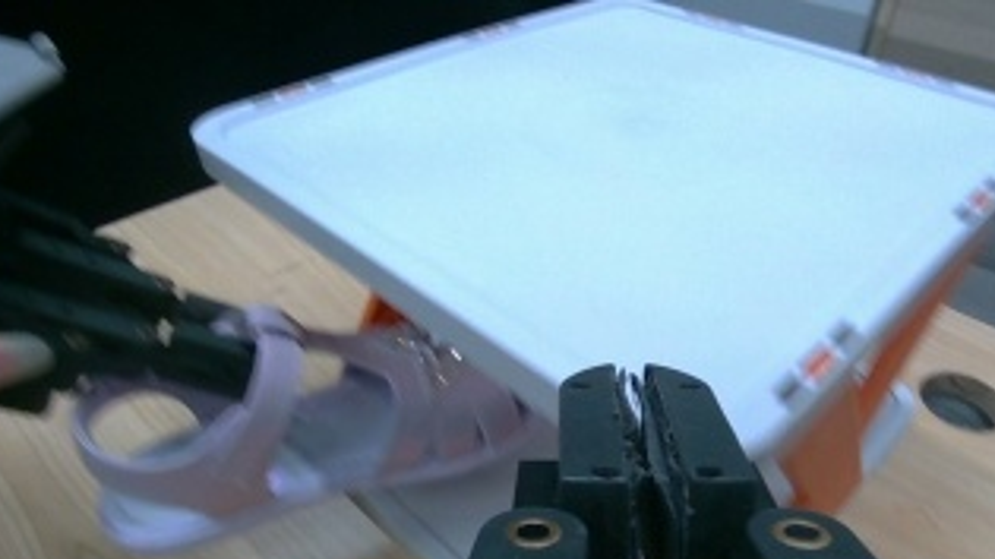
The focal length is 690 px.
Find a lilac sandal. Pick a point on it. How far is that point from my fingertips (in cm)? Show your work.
Where the fingertips would meet: pixel (624, 418), depth ≈ 11.2 cm
Lilac sandal: pixel (415, 418), depth ≈ 26.5 cm
Ahead = object depth - fingertip depth = 26.5 - 11.2 = 15.3 cm
Right of the fingertips ≈ -6.9 cm
Down from the fingertips ≈ 0.9 cm
Straight-line distance = √(ahead² + right² + down²) = √(15.3² + (-6.9)² + 0.9²) = 16.8 cm
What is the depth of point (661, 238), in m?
0.206
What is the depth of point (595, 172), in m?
0.236
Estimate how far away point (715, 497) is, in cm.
7.3
